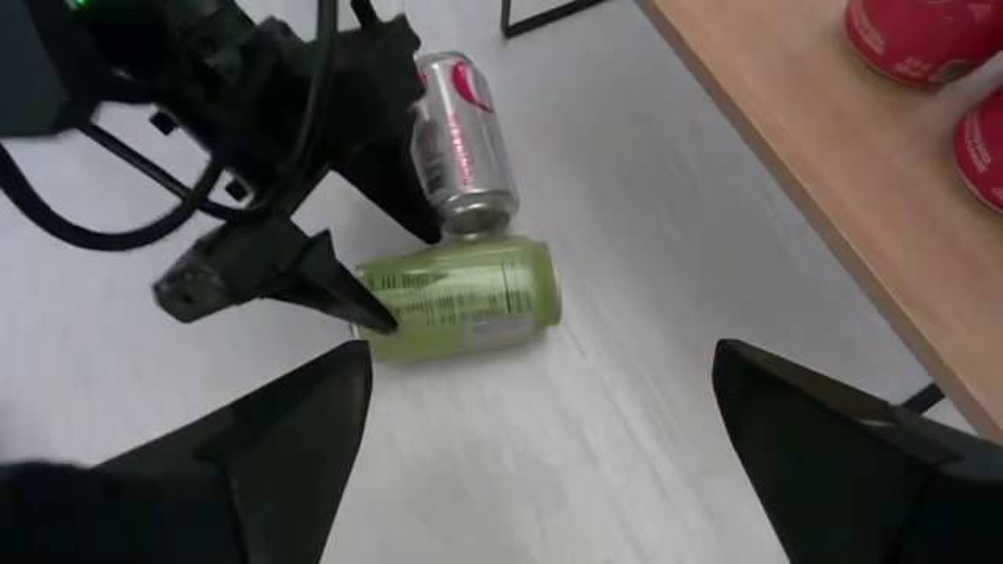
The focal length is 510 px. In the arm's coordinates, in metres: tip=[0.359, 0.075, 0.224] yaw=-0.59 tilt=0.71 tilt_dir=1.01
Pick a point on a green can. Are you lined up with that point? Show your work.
Green can: at (467, 295)
Spot straight below the gripper: (524, 435)
Offset right in the image: about -0.033 m
Offset up in the image: about 0.072 m
Image right, in the arm's axes = (cos(yaw), sin(yaw)) = (cos(-0.59), sin(-0.59)) = (0.831, -0.556)
Image up, in the arm's axes = (-sin(yaw), cos(yaw)) = (0.556, 0.831)
Move = offset right * image right + offset up * image up = -0.033 * (0.831, -0.556) + 0.072 * (0.556, 0.831) = (0.013, 0.078) m
New position = tip + move = (0.359, 0.075) + (0.013, 0.078) = (0.372, 0.153) m
Distance to move = sqrt(0.013^2 + 0.078^2) = 0.079 m
Lined up (within 0.02 m)? 0.079 >= 0.02, so no
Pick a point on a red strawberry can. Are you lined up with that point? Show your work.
Red strawberry can: at (969, 141)
Spot straight below the gripper: (524, 435)
Offset right in the image: about 0.190 m
Offset up in the image: about 0.113 m
Image right, in the arm's axes = (cos(yaw), sin(yaw)) = (cos(-0.59), sin(-0.59)) = (0.831, -0.556)
Image up, in the arm's axes = (-sin(yaw), cos(yaw)) = (0.556, 0.831)
Move = offset right * image right + offset up * image up = 0.190 * (0.831, -0.556) + 0.113 * (0.556, 0.831) = (0.221, -0.012) m
New position = tip + move = (0.359, 0.075) + (0.221, -0.012) = (0.580, 0.063) m
Distance to move = sqrt(0.221^2 + (-0.012)^2) = 0.221 m
Lined up (within 0.02 m)? 0.221 >= 0.02, so no
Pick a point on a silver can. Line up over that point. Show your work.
Silver can: at (458, 146)
Spot straight below the gripper: (524, 435)
Offset right in the image: about -0.041 m
Offset up in the image: about 0.169 m
Image right, in the arm's axes = (cos(yaw), sin(yaw)) = (cos(-0.59), sin(-0.59)) = (0.831, -0.556)
Image up, in the arm's axes = (-sin(yaw), cos(yaw)) = (0.556, 0.831)
Move = offset right * image right + offset up * image up = -0.041 * (0.831, -0.556) + 0.169 * (0.556, 0.831) = (0.060, 0.163) m
New position = tip + move = (0.359, 0.075) + (0.060, 0.163) = (0.419, 0.238) m
Distance to move = sqrt(0.060^2 + 0.163^2) = 0.174 m
Already lined up (within 0.02 m)? 0.174 >= 0.02, so no
